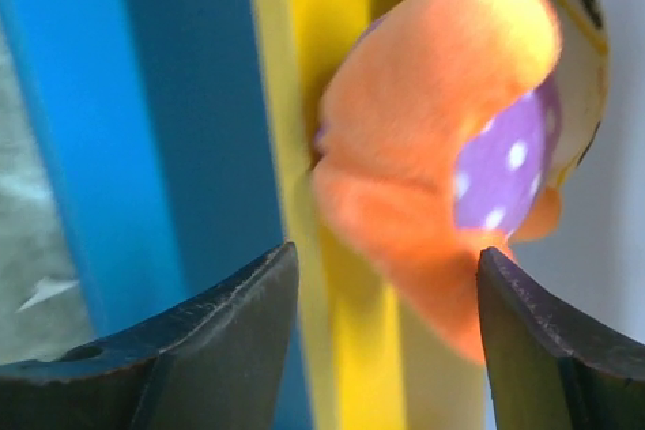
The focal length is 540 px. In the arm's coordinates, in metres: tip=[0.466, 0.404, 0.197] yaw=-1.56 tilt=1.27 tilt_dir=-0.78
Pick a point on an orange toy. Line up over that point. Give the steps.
Orange toy: at (470, 42)
Where the gripper would land: (8, 210)
Error right in the picture ~ -0.008 m (as if seen from straight overhead; perspective puts the point's pixel right of the landing spot)
Error up in the picture ~ 0.055 m
Picture right, in the arm's axes = (cos(yaw), sin(yaw)) = (cos(-1.56), sin(-1.56)) = (0.011, -1.000)
Picture up, in the arm's axes = (-sin(yaw), cos(yaw)) = (1.000, 0.011)
Move = error right * picture right + error up * picture up = -0.008 * (0.011, -1.000) + 0.055 * (1.000, 0.011) = (0.055, 0.009) m
Goal = tip + move = (0.466, 0.404) + (0.055, 0.009) = (0.521, 0.413) m
Length of the move = sqrt(0.055**2 + 0.009**2) = 0.056 m
Lined up before moving (within 0.02 m)? 0.056 >= 0.02, so no
